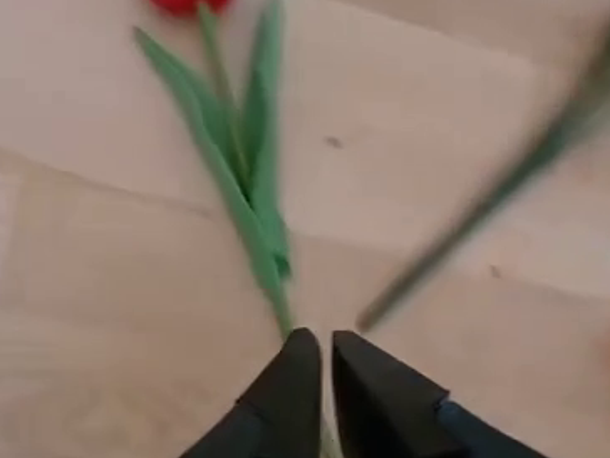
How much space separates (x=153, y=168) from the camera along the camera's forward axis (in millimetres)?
191

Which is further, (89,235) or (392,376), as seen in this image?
(89,235)

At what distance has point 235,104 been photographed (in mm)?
198

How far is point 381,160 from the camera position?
213 mm

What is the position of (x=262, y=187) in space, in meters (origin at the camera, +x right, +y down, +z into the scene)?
(-0.015, -0.015, 0.194)

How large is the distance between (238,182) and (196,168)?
16 mm

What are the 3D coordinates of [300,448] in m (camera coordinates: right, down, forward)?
(0.000, 0.025, 0.059)

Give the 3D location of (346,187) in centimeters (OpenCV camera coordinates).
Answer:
(1.5, -1.6, 20.9)

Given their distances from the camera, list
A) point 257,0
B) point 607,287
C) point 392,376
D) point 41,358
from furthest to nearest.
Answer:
point 607,287 → point 257,0 → point 41,358 → point 392,376

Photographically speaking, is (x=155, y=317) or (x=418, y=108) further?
(x=418, y=108)

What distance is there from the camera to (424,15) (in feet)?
0.728

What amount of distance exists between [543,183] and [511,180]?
0.015 m

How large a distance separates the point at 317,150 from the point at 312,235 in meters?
0.032

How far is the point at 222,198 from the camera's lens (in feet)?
0.646

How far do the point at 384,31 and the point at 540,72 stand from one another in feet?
0.227

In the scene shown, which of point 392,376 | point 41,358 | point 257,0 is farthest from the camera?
point 257,0

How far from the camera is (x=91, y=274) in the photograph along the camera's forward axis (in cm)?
18.3

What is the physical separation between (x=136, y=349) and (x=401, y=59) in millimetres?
148

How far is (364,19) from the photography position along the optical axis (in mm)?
215

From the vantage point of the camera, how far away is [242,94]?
200mm

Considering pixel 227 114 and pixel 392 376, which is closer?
pixel 392 376

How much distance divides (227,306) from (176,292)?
19 millimetres

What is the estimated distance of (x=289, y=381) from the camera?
7.7cm
